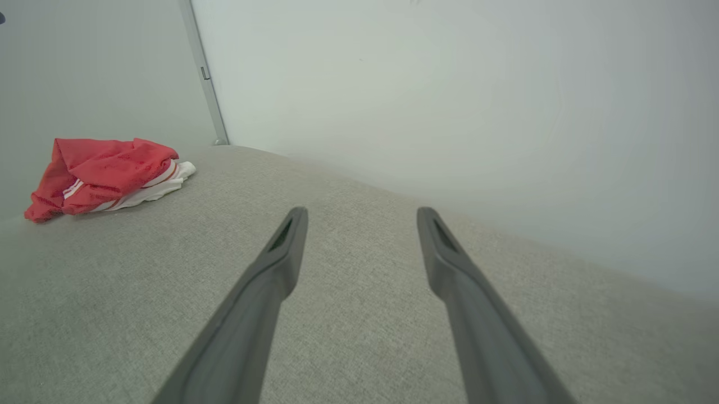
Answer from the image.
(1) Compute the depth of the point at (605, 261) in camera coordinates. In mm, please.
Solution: 426
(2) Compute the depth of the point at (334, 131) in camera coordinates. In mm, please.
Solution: 644
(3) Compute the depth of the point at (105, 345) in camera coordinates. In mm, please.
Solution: 200
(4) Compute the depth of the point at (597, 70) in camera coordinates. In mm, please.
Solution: 338
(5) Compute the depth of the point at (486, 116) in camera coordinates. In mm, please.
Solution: 440
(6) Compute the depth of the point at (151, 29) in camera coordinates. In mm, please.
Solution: 691
